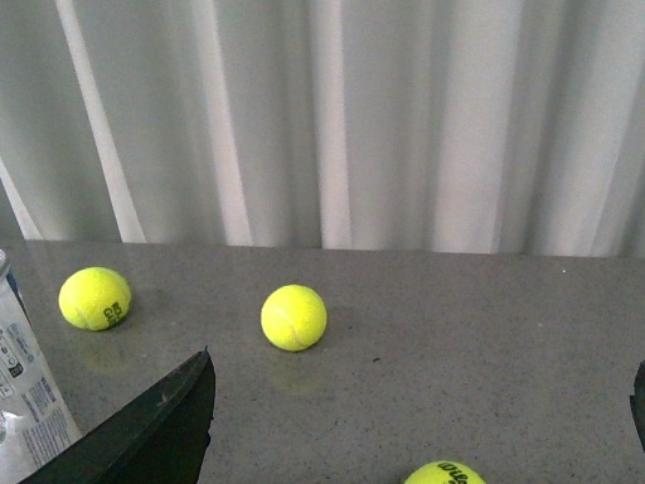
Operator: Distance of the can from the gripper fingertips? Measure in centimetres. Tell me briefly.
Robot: About 29.0 cm.
